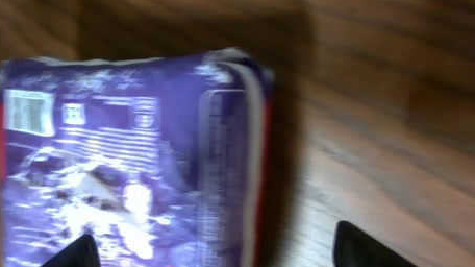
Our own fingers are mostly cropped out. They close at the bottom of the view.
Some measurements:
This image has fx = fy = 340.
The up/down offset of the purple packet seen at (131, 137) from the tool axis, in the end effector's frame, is 0.8 inches up.
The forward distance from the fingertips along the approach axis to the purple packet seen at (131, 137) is 1.5 inches.
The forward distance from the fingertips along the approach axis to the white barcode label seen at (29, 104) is 2.5 inches.
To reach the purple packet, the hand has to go left.
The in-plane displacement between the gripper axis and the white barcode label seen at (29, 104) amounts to 3.0 inches to the left and 0.9 inches up.
